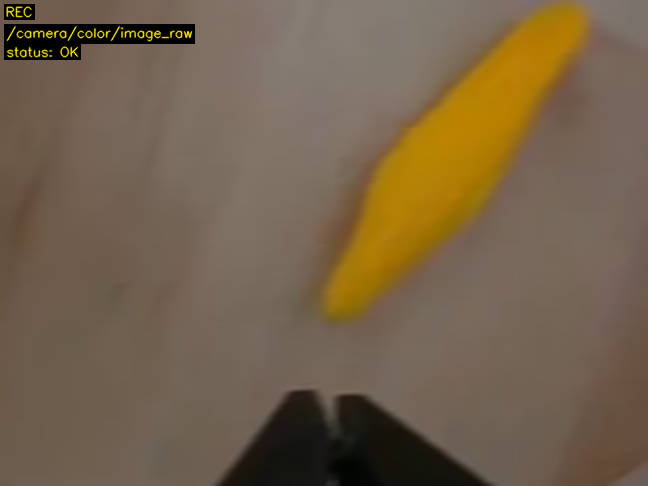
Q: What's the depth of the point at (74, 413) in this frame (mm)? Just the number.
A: 121
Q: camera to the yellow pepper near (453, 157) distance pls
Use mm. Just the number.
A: 130
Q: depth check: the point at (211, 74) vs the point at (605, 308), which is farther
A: point at (605, 308)
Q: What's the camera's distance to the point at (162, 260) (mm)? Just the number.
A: 125
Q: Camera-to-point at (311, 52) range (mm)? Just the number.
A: 133
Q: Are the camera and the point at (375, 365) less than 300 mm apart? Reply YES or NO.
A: YES.
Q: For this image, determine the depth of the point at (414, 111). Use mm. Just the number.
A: 139
